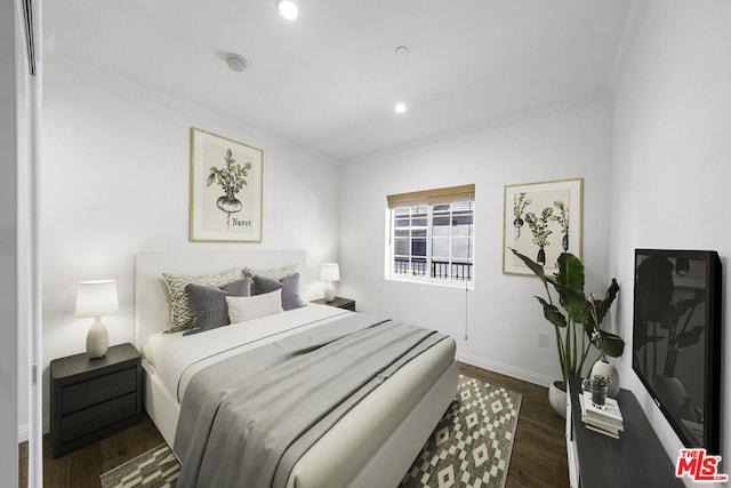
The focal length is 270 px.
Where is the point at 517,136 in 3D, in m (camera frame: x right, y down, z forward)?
(1.56, -1.10, 2.77)

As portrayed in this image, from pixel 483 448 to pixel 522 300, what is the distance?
145 cm

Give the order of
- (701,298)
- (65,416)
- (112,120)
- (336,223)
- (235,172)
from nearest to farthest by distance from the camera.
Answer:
(701,298)
(65,416)
(112,120)
(235,172)
(336,223)

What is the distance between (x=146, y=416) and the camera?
2.08 meters

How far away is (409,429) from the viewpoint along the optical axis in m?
1.58

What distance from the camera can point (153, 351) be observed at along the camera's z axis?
2.06 m

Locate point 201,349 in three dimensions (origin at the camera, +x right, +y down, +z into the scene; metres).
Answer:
(-1.12, 0.72, 1.85)

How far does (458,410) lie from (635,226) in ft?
5.94

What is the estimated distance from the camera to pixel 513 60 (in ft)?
6.40

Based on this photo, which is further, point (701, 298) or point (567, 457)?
point (567, 457)

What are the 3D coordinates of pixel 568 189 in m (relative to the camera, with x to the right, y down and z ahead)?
(1.88, -0.51, 2.50)

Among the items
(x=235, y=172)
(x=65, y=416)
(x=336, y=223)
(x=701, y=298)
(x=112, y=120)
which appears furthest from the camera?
(x=336, y=223)

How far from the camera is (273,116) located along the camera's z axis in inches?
113

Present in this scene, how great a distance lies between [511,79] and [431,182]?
1.38 metres

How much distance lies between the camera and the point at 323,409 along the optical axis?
1275mm

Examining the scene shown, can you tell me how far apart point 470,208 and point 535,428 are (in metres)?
2.15

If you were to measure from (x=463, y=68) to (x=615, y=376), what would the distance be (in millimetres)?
2249

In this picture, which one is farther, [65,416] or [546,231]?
[546,231]

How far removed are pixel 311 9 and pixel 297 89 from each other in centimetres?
88

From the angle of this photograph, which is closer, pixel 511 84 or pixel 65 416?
pixel 65 416

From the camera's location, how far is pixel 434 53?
6.20 ft

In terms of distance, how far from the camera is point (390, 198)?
3.78 m

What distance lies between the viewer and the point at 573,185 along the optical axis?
2.48m
